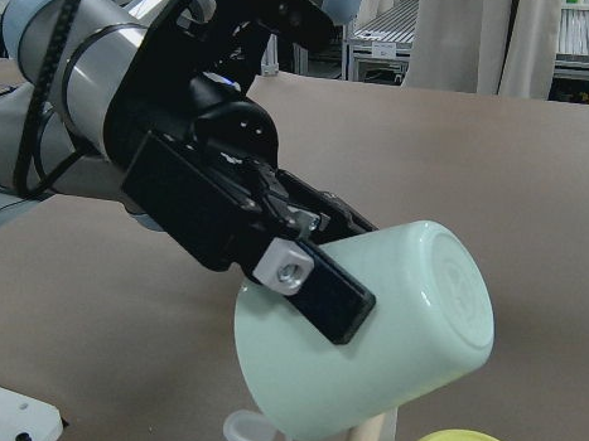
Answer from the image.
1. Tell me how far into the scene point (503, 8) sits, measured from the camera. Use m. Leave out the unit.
1.607
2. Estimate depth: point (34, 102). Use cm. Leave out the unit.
29.5
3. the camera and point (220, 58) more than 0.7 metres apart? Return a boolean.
False
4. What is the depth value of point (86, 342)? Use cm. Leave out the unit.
56.6
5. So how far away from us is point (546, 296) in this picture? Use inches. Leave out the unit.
24.3
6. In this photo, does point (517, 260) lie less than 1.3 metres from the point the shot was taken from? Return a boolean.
True
